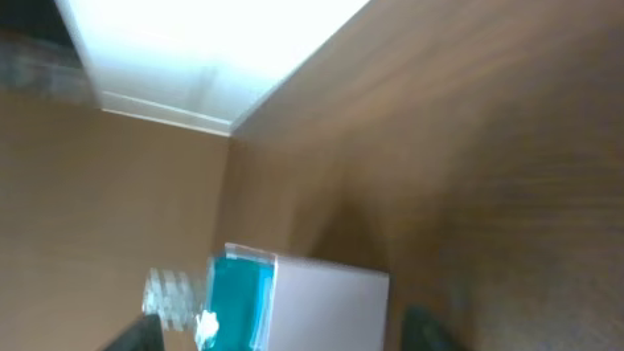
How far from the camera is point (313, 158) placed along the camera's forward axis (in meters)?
0.538

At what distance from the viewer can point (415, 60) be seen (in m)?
0.364

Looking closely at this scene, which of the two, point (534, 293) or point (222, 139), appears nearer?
point (534, 293)

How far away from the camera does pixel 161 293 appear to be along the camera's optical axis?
10.96 inches

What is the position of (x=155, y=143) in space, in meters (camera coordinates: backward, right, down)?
(-1.138, -0.431, -0.087)

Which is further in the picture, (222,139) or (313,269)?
(222,139)

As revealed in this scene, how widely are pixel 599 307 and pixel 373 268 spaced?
0.600 feet

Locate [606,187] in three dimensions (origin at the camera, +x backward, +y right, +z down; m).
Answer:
(-0.200, 0.127, 0.005)

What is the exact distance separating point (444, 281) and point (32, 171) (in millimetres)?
1095

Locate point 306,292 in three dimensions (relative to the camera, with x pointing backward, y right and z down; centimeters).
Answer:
(-30.9, -0.5, 8.3)

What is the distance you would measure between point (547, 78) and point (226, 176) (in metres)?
0.941

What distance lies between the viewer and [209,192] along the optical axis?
1.175 meters

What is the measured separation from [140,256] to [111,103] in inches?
16.44

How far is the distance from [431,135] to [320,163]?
0.208 meters

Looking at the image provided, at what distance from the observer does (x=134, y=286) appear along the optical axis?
1.075 metres

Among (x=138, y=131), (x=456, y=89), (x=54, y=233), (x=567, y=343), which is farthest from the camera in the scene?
(x=138, y=131)

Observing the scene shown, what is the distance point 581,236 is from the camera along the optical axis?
0.672ft

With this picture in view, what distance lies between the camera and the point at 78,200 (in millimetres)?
1053

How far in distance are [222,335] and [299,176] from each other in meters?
0.308

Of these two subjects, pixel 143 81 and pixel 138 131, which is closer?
pixel 143 81

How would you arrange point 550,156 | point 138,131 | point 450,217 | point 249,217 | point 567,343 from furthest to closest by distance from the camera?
point 138,131
point 249,217
point 450,217
point 550,156
point 567,343

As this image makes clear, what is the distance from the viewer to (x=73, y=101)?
1.077 m

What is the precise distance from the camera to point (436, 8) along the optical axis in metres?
0.348
